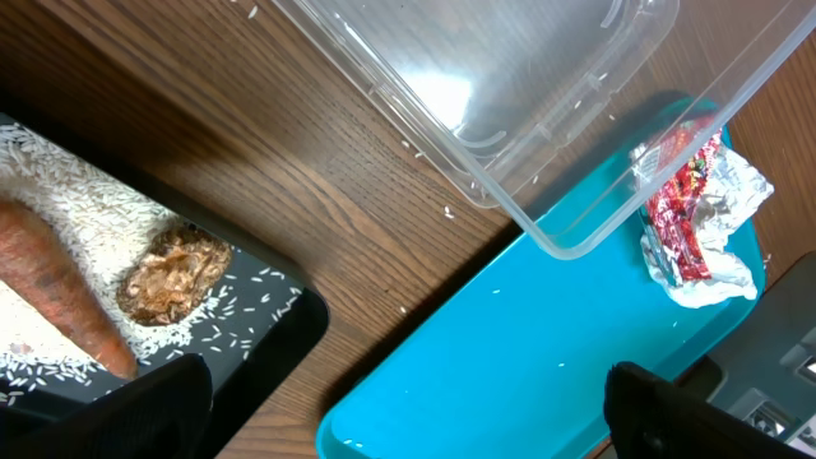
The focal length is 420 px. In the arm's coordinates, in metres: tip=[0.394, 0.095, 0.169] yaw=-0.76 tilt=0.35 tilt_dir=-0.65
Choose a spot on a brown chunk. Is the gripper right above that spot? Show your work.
Brown chunk: pixel (180, 269)
Where the gripper would land: (308, 173)
Error right in the picture: about -0.073 m
Error up in the picture: about -0.039 m
Picture right, in the arm's axes = (cos(yaw), sin(yaw)) = (cos(-0.76), sin(-0.76)) = (0.725, -0.689)
Picture up, in the arm's axes = (-sin(yaw), cos(yaw)) = (0.689, 0.725)
Move = error right * picture right + error up * picture up = -0.073 * (0.725, -0.689) + (-0.039) * (0.689, 0.725) = (-0.080, 0.022) m
Goal = tip + move = (0.394, 0.095) + (-0.080, 0.022) = (0.314, 0.117) m
Length of the move = sqrt((-0.080)^2 + 0.022^2) = 0.083 m
Lined up (within 0.02 m)? 0.083 >= 0.02, so no
